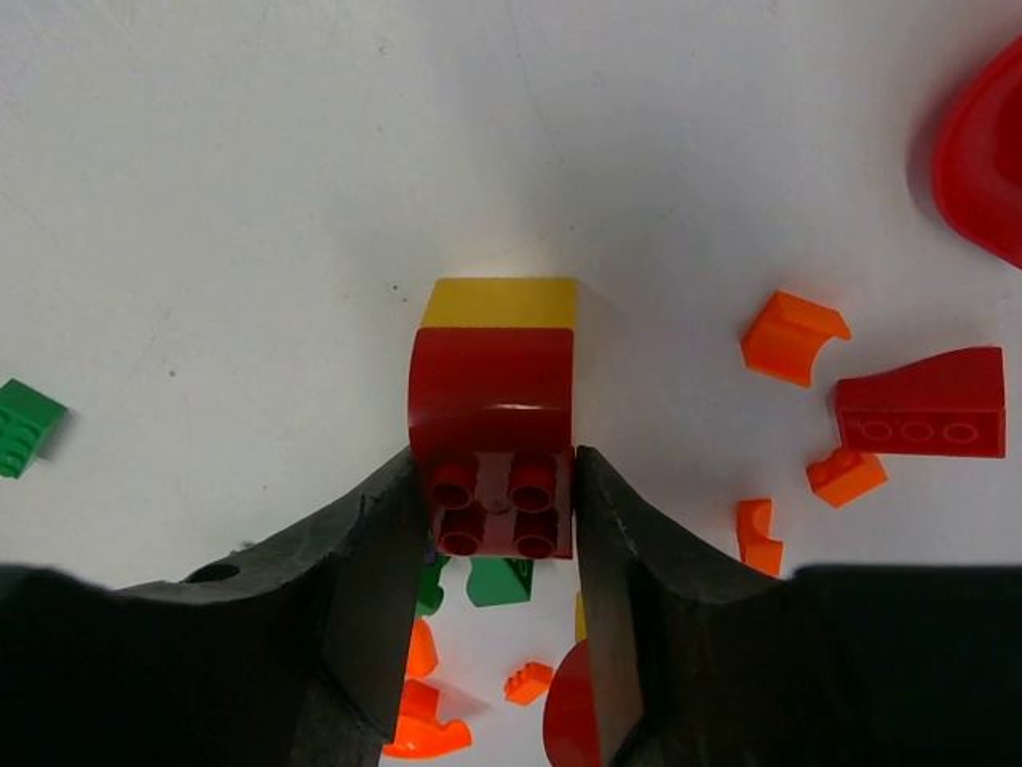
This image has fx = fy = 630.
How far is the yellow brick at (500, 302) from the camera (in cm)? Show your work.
Physical size: about 3.1 cm
Edges: (429, 301), (576, 304)
Size in pixels = sqrt((576 - 429)^2 + (304 - 301)^2) = 147 px
Distance from the camera = focal length * physical size / size in pixels = 630 * 3.1 / 147 = 13.3 cm
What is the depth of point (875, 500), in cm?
17.4
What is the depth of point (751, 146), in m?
0.116
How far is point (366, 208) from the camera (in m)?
0.132
